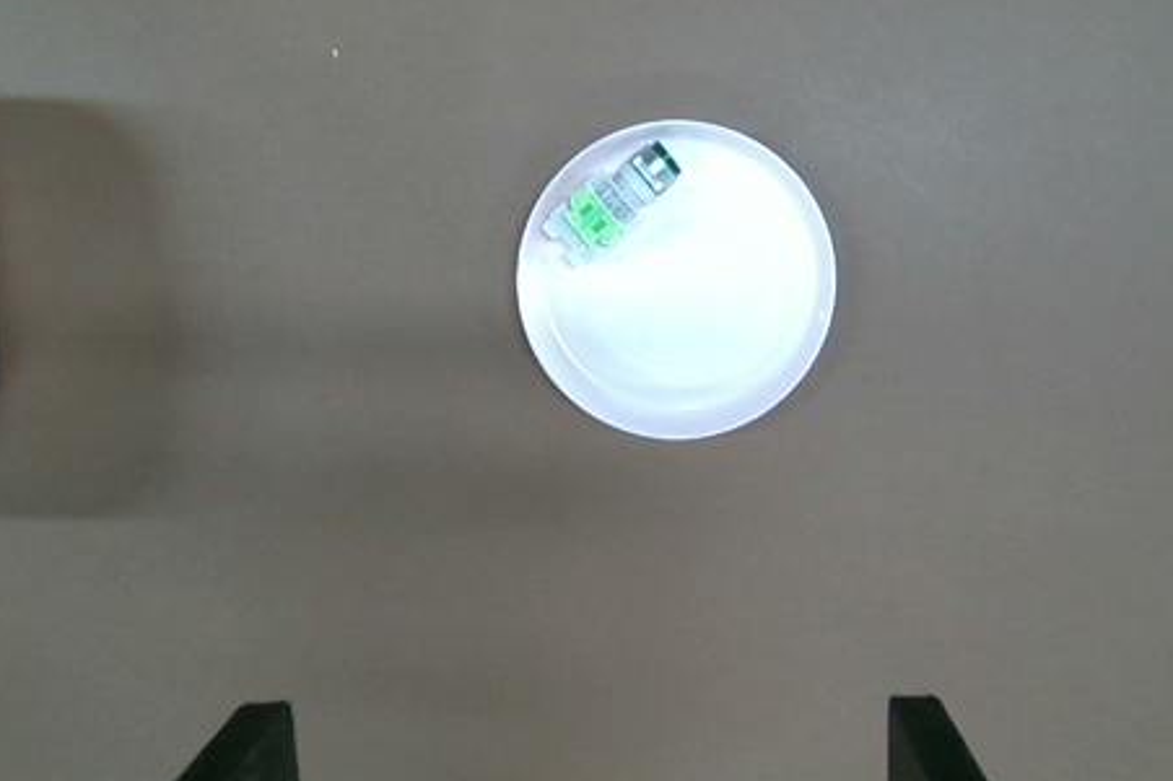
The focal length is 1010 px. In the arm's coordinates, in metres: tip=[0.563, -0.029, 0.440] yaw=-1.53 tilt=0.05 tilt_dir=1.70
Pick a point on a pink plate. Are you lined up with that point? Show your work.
Pink plate: pixel (720, 364)
Going straight down, the gripper lands at: (672, 362)
Error right in the image ≈ 0.028 m
Error up in the image ≈ -0.001 m
Image right, in the arm's axes = (cos(yaw), sin(yaw)) = (cos(-1.53), sin(-1.53)) = (0.041, -0.999)
Image up, in the arm's axes = (-sin(yaw), cos(yaw)) = (0.999, 0.041)
Move = error right × image right + error up × image up = 0.028 × (0.041, -0.999) + (-0.001) × (0.999, 0.041) = (0.000, -0.028) m
Goal = tip + move = (0.563, -0.029) + (0.000, -0.028) = (0.563, -0.057) m
Length of the move = √(0.000² + (-0.028)²) = 0.028 m
Lined up (within 0.02 m)? 0.028 ≥ 0.02, so no
